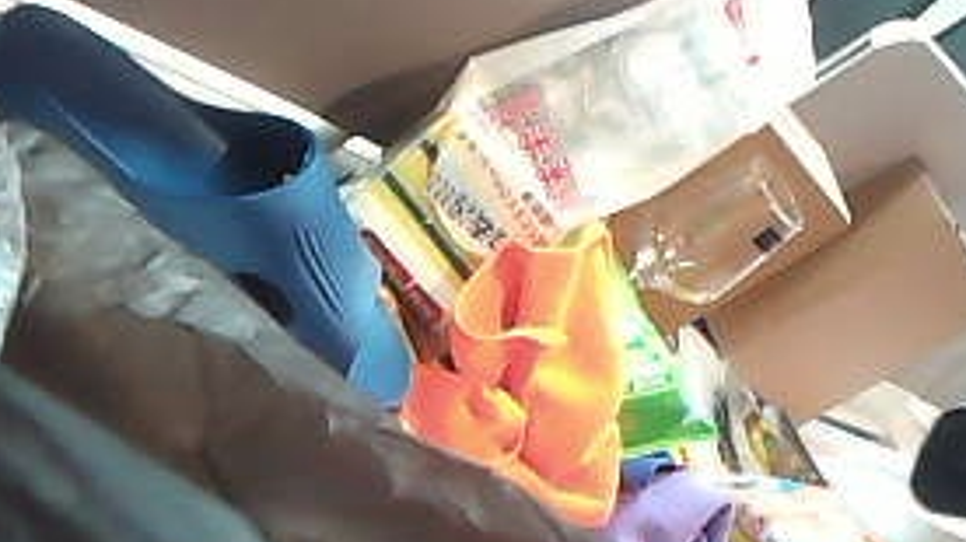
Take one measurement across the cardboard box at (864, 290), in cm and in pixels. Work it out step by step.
Real size ~ 23.2 cm
Edge pixels: (736, 368), (961, 233)
Size in pixels = sqrt((961 - 736)**2 + (368 - 233)**2) = 262 px
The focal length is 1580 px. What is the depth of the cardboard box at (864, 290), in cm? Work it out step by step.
Distance from the camera = focal length * real size / size in pixels = 1580 * 23.2 / 262 = 139.9 cm
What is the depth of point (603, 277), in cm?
97.2
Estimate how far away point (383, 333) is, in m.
0.835
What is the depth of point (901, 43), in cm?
123.8
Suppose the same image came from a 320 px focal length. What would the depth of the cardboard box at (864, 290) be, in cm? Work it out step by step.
Distance from the camera = focal length * real size / size in pixels = 320 * 23.2 / 262 = 28.3 cm
